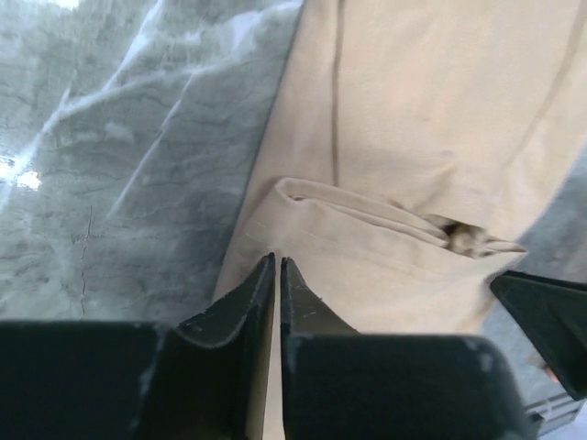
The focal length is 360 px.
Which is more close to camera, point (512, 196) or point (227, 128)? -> point (227, 128)
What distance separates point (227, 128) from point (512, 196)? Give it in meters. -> 0.191 metres
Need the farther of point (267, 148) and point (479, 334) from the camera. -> point (479, 334)
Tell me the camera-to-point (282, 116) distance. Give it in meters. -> 0.146 metres
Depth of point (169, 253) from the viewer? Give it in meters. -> 0.145 metres
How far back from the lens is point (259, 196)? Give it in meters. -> 0.153 metres
